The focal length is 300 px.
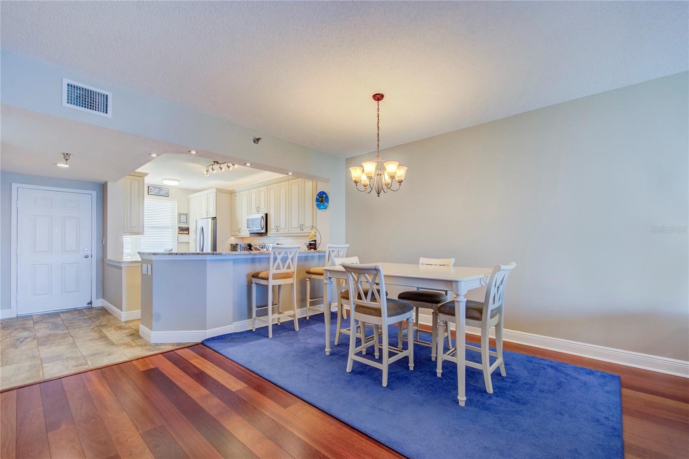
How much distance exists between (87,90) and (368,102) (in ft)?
8.07

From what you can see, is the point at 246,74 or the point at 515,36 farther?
the point at 246,74

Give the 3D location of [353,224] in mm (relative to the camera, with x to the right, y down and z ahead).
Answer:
(152, -74, 4961)

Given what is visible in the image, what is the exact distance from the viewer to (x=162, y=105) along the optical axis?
2.97 m

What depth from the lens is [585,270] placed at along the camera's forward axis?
2.94 m

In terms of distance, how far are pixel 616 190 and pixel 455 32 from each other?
2.16 m

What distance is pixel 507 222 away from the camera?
134 inches

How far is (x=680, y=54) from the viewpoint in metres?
2.28

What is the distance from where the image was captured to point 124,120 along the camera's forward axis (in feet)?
8.95

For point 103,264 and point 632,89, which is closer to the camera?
point 632,89

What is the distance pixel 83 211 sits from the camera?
5.01 m

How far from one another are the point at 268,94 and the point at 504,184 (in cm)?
272

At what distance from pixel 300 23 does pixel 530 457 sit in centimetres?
282

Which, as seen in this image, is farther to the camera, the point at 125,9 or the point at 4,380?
the point at 4,380

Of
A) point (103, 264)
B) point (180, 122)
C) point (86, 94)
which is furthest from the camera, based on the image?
point (103, 264)

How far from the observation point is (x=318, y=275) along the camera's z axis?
13.5 feet

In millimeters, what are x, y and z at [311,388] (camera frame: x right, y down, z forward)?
(-242, 1185, 2252)

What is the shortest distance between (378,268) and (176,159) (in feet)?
13.3

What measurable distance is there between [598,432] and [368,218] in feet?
11.4

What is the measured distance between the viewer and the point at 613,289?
2803 millimetres

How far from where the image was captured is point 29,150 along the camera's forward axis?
10.9 ft

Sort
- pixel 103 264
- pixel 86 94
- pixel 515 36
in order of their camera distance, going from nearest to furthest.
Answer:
pixel 515 36, pixel 86 94, pixel 103 264

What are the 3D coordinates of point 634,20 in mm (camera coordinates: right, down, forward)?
(1858, -1340, 1934)
